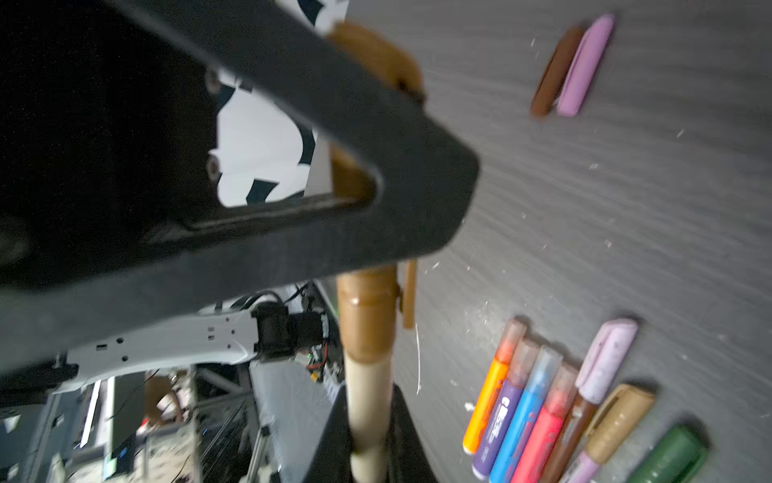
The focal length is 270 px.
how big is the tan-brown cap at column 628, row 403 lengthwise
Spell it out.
Six centimetres.
